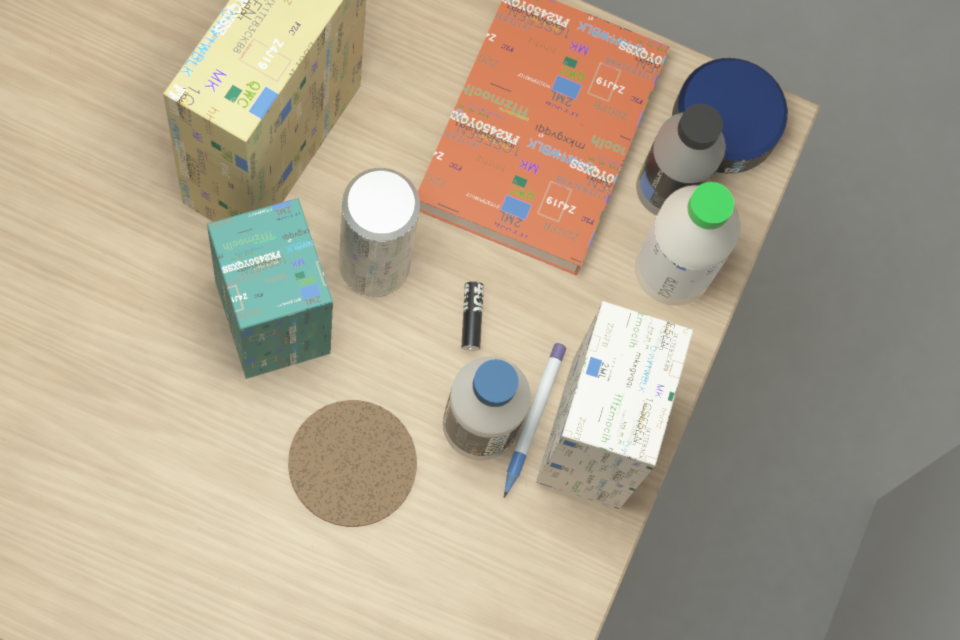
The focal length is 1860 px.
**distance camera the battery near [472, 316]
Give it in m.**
1.37 m.

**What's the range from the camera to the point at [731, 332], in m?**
2.37 m.

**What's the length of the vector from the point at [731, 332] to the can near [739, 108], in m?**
0.97 m.

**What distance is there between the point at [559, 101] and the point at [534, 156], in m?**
0.05 m.

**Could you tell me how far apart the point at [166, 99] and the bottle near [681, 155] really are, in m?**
0.37 m.

